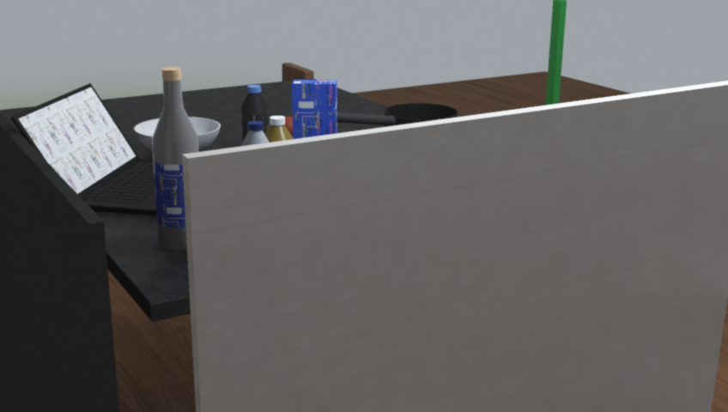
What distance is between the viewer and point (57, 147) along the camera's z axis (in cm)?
182.9

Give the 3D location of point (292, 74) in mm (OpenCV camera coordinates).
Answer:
(-241, -443, 3186)

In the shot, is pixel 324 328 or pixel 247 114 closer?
pixel 324 328

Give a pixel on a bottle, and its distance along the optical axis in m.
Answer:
(169, 163), 1.553 m

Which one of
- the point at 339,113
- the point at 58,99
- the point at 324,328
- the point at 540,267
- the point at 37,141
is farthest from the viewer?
the point at 339,113

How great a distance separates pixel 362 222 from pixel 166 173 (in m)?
0.438

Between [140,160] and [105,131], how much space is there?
0.338 ft

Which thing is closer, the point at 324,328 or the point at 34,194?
the point at 324,328

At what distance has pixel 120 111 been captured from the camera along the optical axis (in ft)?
8.403

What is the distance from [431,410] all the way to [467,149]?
16.00 inches

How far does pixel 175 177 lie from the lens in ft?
5.119

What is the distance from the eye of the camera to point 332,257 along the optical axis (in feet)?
4.153

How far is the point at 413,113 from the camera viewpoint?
7.424 feet

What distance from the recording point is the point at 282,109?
8.531ft

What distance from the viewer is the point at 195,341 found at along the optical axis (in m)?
1.204

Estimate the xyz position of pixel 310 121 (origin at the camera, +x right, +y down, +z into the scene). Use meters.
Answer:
(-0.112, -0.177, 1.986)

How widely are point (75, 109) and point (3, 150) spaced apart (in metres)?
0.175

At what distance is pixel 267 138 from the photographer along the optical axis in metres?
1.894
